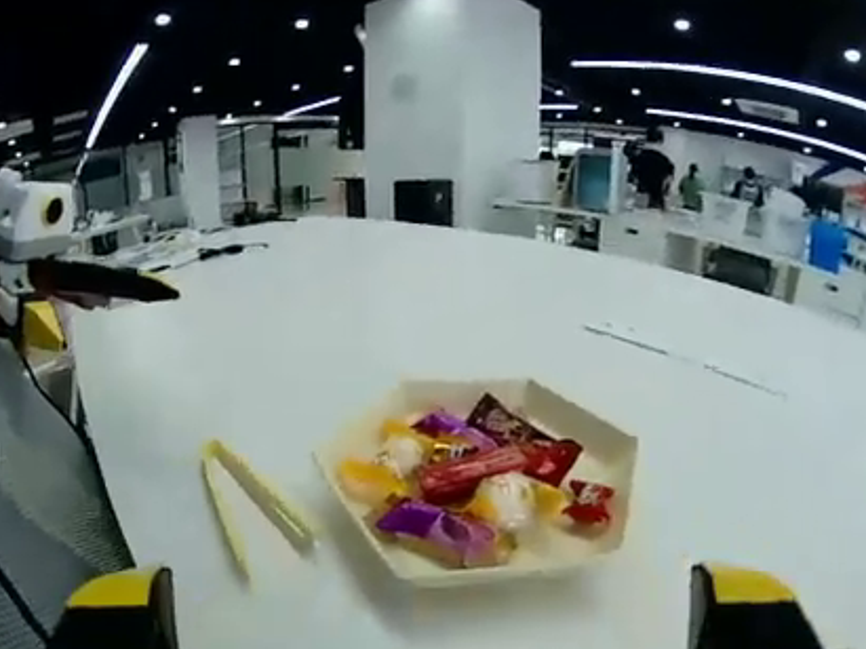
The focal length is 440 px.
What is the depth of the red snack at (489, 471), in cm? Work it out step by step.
Real size ≈ 7.0 cm
Endpoints: (419, 488), (528, 463)
Apparent size = √((528 − 419)² + (488 − 463)²) = 112 px
Depth = focal length × real size ÷ apparent size = 440 × 7.0 ÷ 112 = 27.5 cm
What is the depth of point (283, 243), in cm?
127.0
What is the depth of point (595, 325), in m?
0.597
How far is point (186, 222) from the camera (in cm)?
493.3
